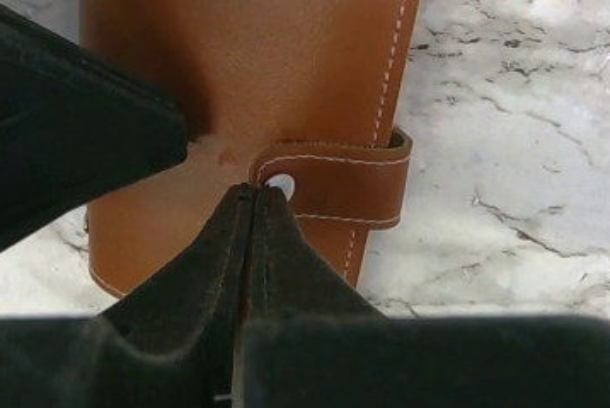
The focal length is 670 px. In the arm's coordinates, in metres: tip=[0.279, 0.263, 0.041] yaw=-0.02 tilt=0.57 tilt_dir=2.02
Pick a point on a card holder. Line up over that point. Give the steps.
Card holder: pixel (275, 28)
Where the gripper would land: (293, 153)
Gap right in the image ≈ 0.002 m
Gap up in the image ≈ 0.037 m
Image right, in the arm's axes = (cos(yaw), sin(yaw)) = (cos(-0.02), sin(-0.02)) = (1.000, -0.020)
Image up, in the arm's axes = (-sin(yaw), cos(yaw)) = (0.020, 1.000)
Move = gap right · image right + gap up · image up = 0.002 · (1.000, -0.020) + 0.037 · (0.020, 1.000) = (0.003, 0.037) m
New position = tip + move = (0.279, 0.263) + (0.003, 0.037) = (0.282, 0.300) m
Distance to move = √(0.003² + 0.037²) = 0.037 m
Lined up already (within 0.02 m)? 0.037 ≥ 0.02, so no
